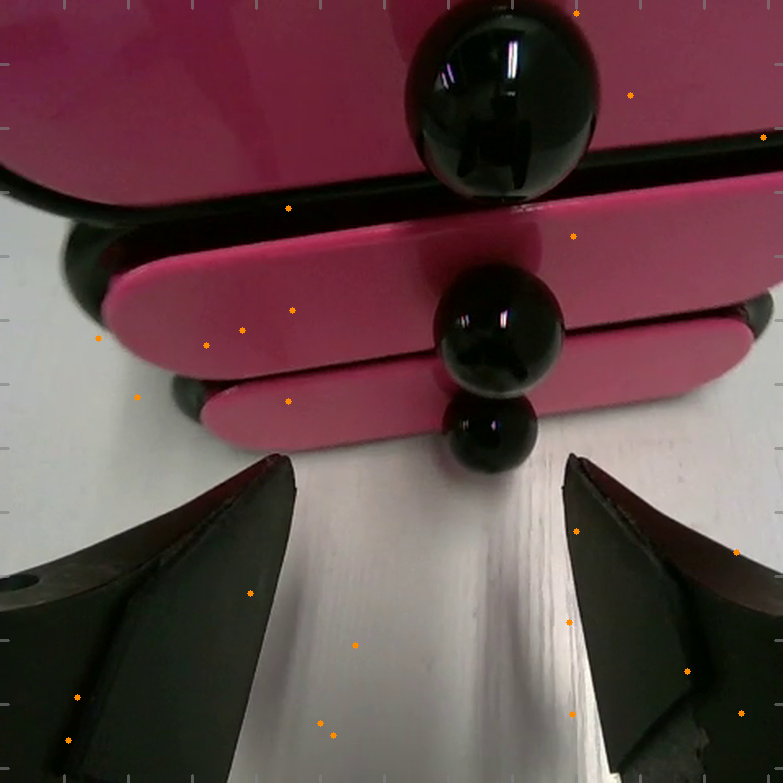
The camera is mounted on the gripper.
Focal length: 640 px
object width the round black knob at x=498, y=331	0.028 m
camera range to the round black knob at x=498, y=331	0.137 m
